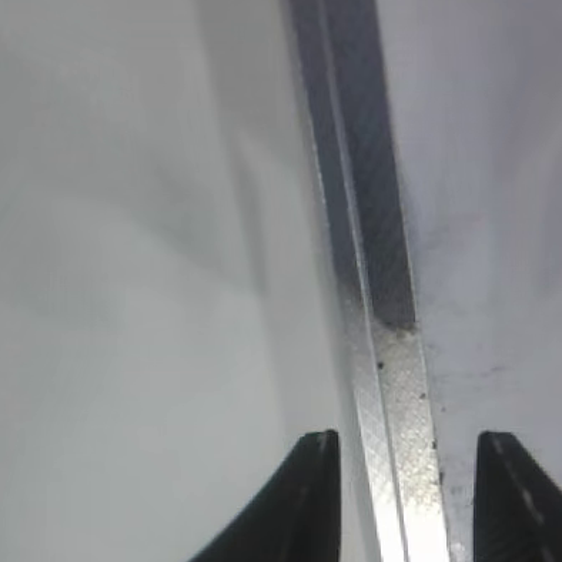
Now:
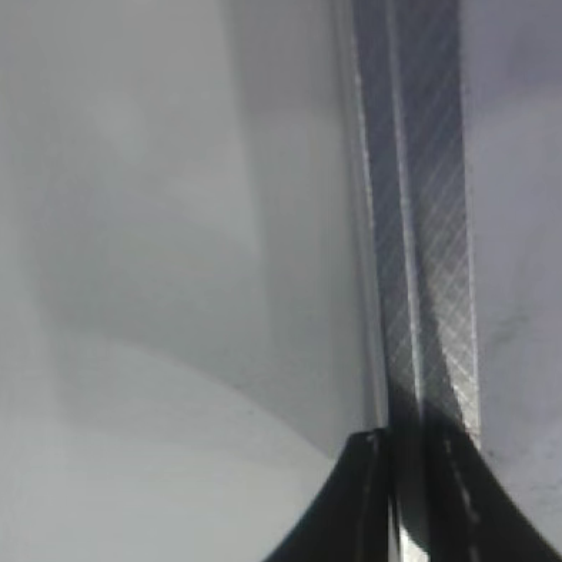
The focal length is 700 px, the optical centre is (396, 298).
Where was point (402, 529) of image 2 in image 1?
[355, 403]
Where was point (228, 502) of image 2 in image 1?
[216, 390]
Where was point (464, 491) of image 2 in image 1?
on the gripper
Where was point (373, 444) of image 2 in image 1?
on the gripper
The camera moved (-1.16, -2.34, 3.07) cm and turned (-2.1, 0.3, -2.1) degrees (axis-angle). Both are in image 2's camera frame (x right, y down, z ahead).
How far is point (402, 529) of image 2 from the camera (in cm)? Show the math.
Same point in image 1: (355, 403)
Lens distortion: small
With the camera's turn undone = (355, 403) rotated by (2.1, -0.3, 2.1) degrees = (348, 375)
Shift in y = 375 - 529 = -154 px
Pixels from centre = 375 - 298 = 77 px
Depth = (focal length * move down - pixels from centre * move ahead) / shift = (700 * (-2.34) - 77 * 3.07) / (-154) = (-1638 - 236.39) / (-154) = -1874.39 / (-154) = 12.2 cm
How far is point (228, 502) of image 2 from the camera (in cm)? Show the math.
Same point in image 1: (216, 390)
Lens distortion: small
With the camera's turn undone = (216, 390) rotated by (2.1, -0.3, 2.1) degrees = (210, 357)
Shift in y = 357 - 502 = -145 px
Pixels from centre = 357 - 298 = 59 px
Depth = (focal length * move down - pixels from centre * move ahead) / shift = (700 * (-2.34) - 59 * 3.07) / (-145) = (-1638 - 181.13) / (-145) = -1819.13 / (-145) = 12.5 cm
